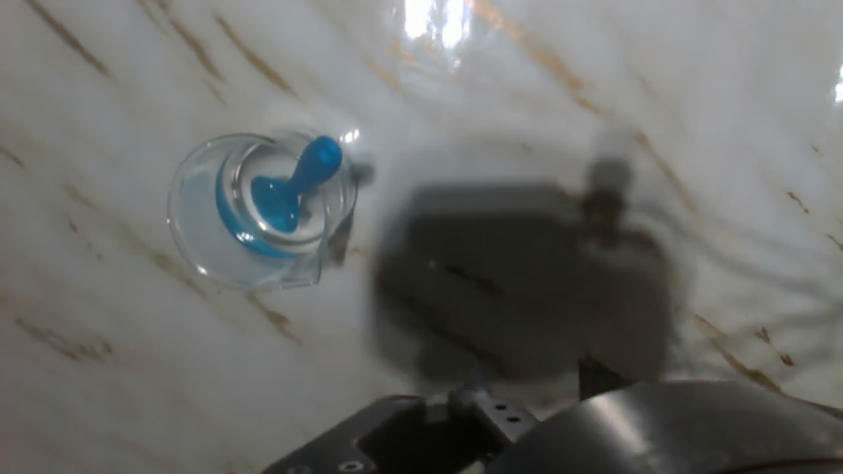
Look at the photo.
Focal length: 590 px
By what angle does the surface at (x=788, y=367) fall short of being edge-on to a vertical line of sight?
90 degrees.

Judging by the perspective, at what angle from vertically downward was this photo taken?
14 degrees.

